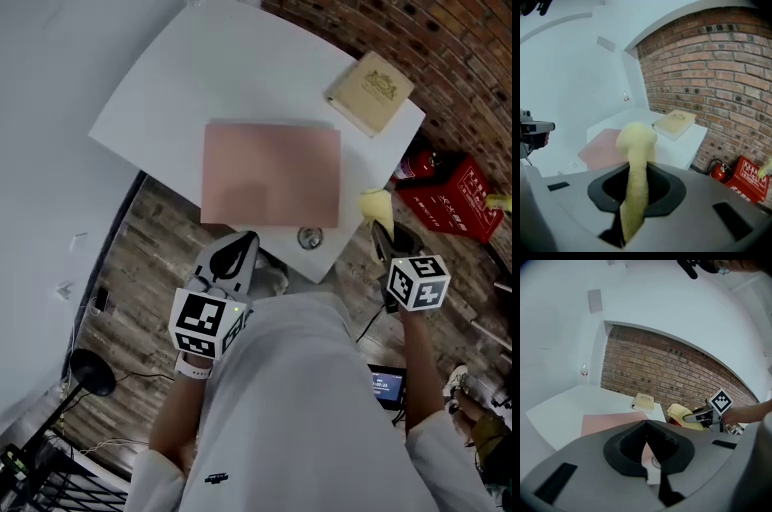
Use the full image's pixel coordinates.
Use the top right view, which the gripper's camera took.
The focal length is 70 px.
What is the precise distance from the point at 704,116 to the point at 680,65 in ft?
1.41

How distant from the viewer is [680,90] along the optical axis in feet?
1.86

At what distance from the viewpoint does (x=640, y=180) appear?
7.6 centimetres

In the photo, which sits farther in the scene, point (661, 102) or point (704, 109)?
point (661, 102)

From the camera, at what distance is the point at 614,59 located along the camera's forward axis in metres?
0.65

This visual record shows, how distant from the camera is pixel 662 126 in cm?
38.2

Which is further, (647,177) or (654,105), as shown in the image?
(654,105)

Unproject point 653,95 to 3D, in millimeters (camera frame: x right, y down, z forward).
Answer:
(92, -354, 825)

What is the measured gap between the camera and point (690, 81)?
1.534 feet

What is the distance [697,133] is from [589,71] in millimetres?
1068

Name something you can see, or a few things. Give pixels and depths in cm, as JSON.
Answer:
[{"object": "cloth", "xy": [636, 143], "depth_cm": 9.8}, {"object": "mat", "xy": [604, 147], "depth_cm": 29.6}]

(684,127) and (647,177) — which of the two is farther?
(684,127)

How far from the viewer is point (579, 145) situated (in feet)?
2.30

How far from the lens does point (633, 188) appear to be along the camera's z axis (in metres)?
0.07

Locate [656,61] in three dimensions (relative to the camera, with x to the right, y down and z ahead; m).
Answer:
(0.109, -0.601, 0.567)

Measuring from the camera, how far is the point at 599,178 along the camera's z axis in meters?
0.05

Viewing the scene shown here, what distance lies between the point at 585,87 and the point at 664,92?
0.83 metres

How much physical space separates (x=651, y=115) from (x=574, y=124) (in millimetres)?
836
